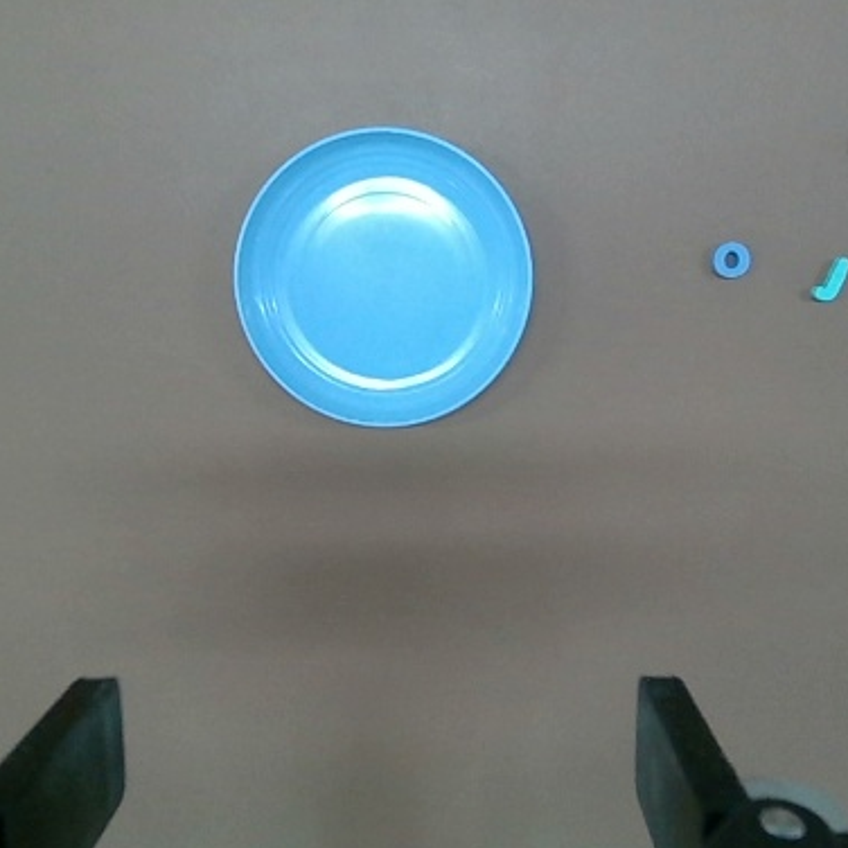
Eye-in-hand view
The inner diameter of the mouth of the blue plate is 18.4 centimetres.
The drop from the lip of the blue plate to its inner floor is 1.7 centimetres.
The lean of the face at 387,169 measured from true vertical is 70 degrees.
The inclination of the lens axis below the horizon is 78 degrees.
